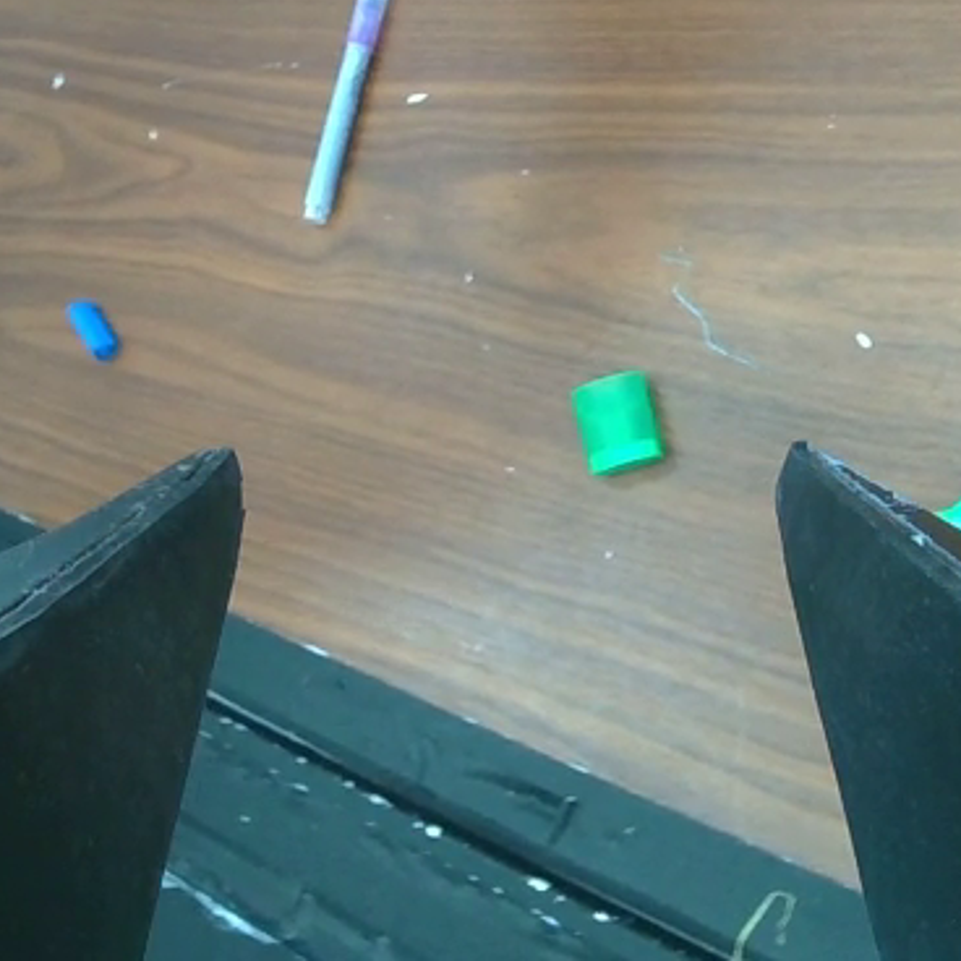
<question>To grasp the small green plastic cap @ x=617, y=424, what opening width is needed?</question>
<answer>1.0in</answer>
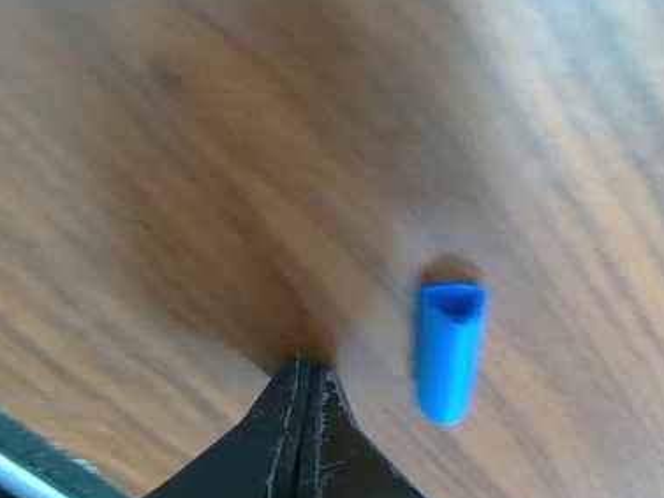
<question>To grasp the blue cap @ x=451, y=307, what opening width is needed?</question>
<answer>0.5in</answer>
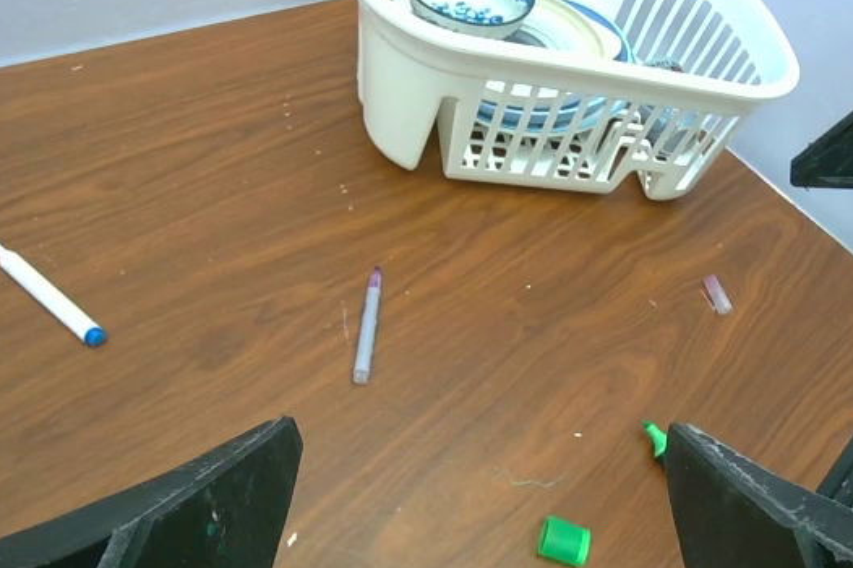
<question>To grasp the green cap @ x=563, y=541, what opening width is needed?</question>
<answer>1.3in</answer>
